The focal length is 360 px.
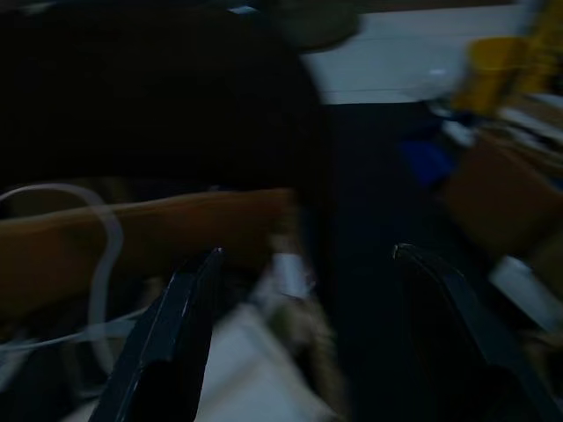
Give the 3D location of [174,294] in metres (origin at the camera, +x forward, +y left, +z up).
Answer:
(0.079, 0.023, -0.019)

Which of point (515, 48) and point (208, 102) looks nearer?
point (208, 102)

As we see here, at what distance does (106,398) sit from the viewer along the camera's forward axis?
6.2 cm

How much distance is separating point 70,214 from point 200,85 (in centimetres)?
16.3

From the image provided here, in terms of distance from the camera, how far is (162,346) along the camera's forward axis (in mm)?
67

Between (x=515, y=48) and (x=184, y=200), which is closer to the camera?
(x=184, y=200)

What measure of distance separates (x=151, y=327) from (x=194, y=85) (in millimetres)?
268

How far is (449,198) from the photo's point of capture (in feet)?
2.924

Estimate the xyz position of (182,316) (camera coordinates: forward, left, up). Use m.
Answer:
(0.074, 0.020, -0.023)

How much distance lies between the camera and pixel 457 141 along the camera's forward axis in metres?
1.033

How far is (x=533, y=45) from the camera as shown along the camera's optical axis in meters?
0.905

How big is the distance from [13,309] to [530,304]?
810mm

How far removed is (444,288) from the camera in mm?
78

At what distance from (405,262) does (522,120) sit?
2.539ft

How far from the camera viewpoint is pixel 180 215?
13.23 inches

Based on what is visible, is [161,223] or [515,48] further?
[515,48]

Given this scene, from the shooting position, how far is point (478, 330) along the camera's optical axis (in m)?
0.070

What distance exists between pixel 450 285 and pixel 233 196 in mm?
266

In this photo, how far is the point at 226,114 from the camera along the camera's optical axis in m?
0.314

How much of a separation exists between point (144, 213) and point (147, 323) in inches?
10.87

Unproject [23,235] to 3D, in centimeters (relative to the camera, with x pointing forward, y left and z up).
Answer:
(32.4, 23.2, -2.6)
